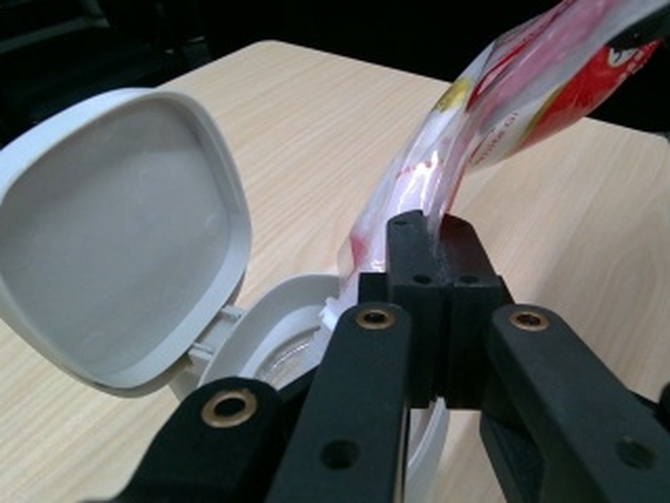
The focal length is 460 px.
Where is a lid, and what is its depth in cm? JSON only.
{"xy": [103, 223], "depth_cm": 11.9}
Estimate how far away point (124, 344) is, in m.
0.129
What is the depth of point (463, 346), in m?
0.085
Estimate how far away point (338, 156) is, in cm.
41.4
